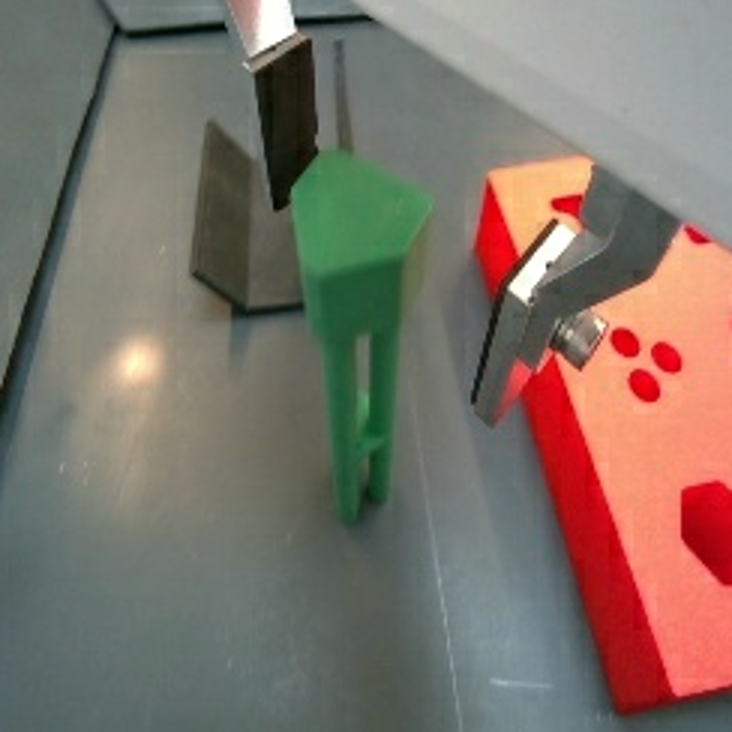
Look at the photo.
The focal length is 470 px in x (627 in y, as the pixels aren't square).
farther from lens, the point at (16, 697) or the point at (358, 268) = point at (16, 697)
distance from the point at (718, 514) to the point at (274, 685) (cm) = 21.3
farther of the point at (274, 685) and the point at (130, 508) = point at (130, 508)
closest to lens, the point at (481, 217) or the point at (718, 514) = point at (718, 514)
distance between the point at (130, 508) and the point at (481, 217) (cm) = 25.6
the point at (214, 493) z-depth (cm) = 25.9
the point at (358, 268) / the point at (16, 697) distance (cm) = 22.9
